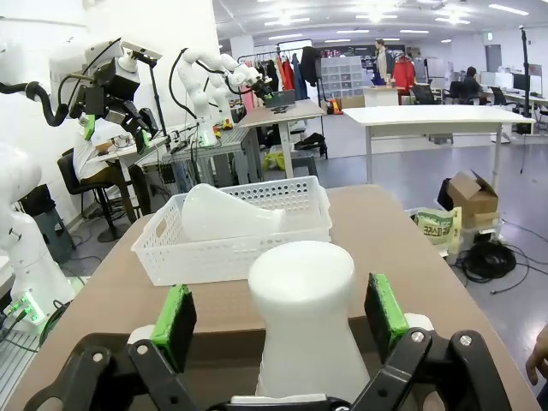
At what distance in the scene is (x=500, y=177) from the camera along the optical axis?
2.597 metres

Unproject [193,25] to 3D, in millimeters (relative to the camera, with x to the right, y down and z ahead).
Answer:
(-962, -2249, 3136)

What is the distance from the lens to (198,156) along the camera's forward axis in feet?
7.058

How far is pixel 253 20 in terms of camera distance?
479.6 cm

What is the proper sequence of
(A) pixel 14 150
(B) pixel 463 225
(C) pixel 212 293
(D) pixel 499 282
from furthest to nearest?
(B) pixel 463 225
(D) pixel 499 282
(A) pixel 14 150
(C) pixel 212 293

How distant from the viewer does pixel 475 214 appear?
1.577 metres

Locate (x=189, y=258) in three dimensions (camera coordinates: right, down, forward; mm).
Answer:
(-118, 60, 417)

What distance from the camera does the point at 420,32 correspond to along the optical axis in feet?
16.301

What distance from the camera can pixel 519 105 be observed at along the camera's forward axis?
3492mm

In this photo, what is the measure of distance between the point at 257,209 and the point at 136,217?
7.103 ft

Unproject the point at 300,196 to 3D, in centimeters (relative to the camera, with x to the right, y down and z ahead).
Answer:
(4.9, -3.4, 58.2)

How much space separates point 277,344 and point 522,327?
1547 mm

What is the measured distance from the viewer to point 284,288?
13.5cm

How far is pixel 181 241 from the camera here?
56.8 centimetres

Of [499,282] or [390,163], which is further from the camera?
[390,163]

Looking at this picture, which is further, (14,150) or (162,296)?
(14,150)

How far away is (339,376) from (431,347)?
0.067 metres

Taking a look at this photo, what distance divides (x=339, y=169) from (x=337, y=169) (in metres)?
0.021

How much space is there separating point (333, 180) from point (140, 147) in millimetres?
2984

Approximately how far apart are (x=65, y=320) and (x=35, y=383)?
130 millimetres

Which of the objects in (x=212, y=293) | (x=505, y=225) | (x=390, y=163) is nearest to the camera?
(x=212, y=293)

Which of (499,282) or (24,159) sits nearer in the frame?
(24,159)

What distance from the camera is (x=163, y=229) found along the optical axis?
518 mm
